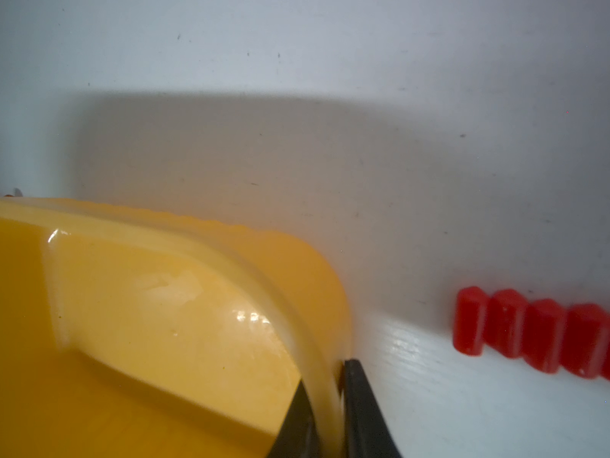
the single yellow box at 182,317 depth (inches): 6.7
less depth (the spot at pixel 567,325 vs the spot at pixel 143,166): spot at pixel 567,325
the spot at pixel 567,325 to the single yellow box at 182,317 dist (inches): 7.6
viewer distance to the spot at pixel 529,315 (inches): 3.4
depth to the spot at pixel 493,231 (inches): 3.7
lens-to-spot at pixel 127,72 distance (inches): 6.1
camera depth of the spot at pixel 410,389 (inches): 4.6
